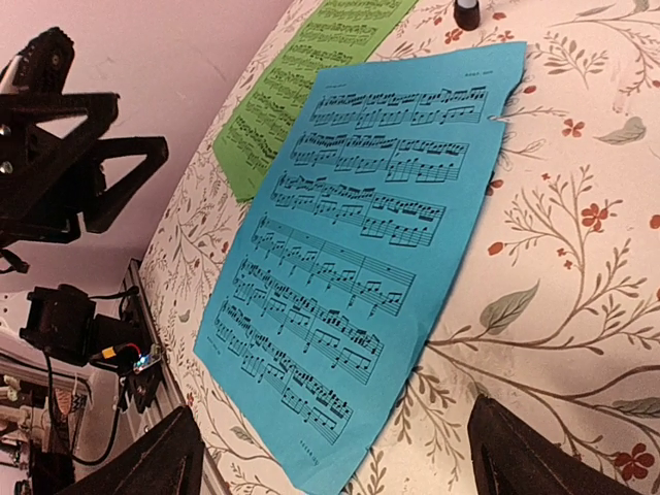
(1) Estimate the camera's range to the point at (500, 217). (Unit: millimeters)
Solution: 158
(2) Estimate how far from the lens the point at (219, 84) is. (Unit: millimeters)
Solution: 565
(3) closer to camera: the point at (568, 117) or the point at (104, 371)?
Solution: point at (568, 117)
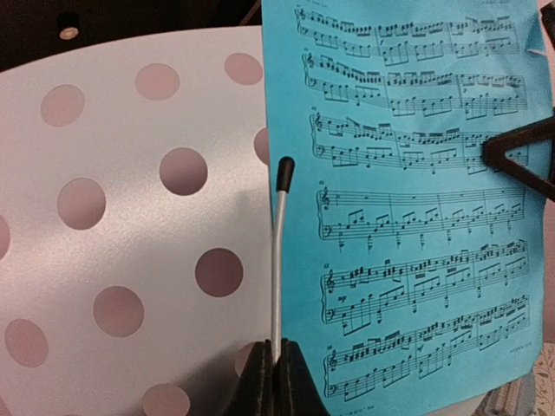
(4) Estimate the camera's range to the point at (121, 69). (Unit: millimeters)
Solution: 114
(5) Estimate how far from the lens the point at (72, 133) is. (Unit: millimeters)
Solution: 100
